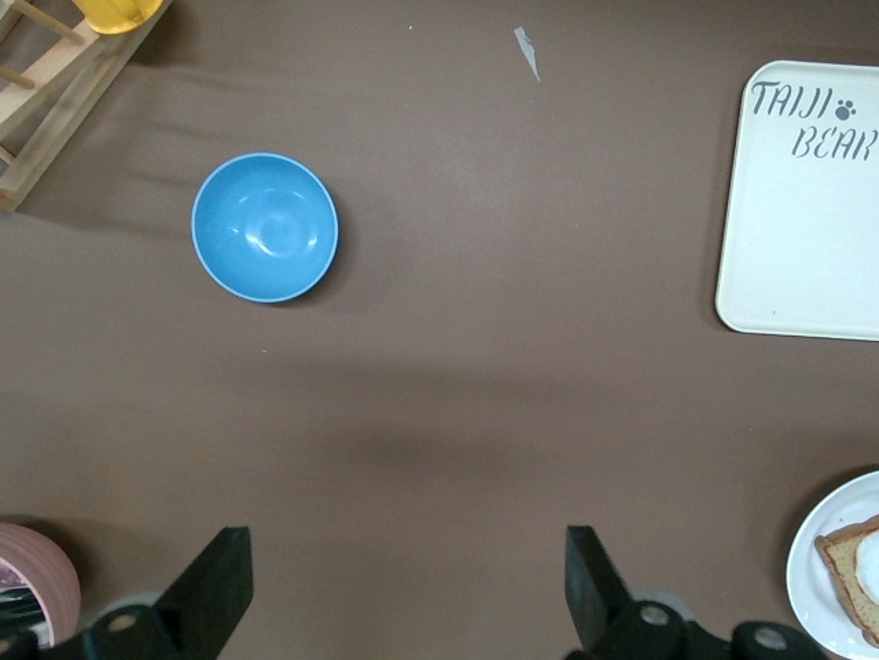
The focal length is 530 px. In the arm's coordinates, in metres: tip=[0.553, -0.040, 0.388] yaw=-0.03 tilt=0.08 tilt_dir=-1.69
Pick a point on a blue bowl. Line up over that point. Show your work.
Blue bowl: pixel (264, 213)
Spot straight below the gripper: (436, 332)
Offset right in the picture ≈ -0.166 m
Offset up in the picture ≈ 0.122 m
Picture right, in the arm's axes = (cos(yaw), sin(yaw)) = (cos(-0.03), sin(-0.03)) = (1.000, -0.030)
Picture up, in the arm's axes = (-sin(yaw), cos(yaw)) = (0.030, 1.000)
Move = offset right · picture right + offset up · picture up = -0.166 · (1.000, -0.030) + 0.122 · (0.030, 1.000) = (-0.162, 0.127) m
Target = tip + move = (0.553, -0.040) + (-0.162, 0.127) = (0.391, 0.087) m
Distance to move = √((-0.162)² + 0.127²) = 0.206 m
Lined up before moving (within 0.02 m)? 0.206 ≥ 0.02, so no
